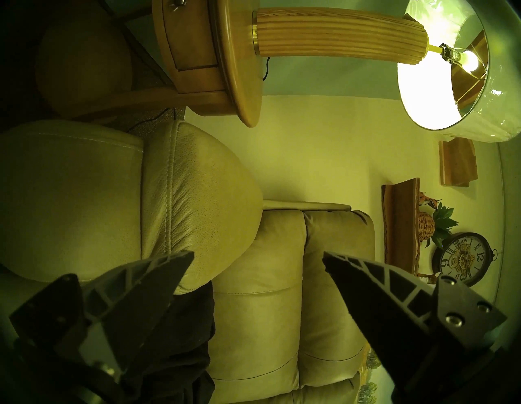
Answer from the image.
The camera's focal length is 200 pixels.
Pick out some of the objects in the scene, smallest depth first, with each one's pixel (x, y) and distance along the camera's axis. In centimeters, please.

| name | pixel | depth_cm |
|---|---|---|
| beige leather sofa | [87, 201] | 14.3 |
| black cloth | [170, 368] | 20.4 |
| green potted plant | [437, 227] | 97.5 |
| wooden wall shelf | [400, 201] | 104.0 |

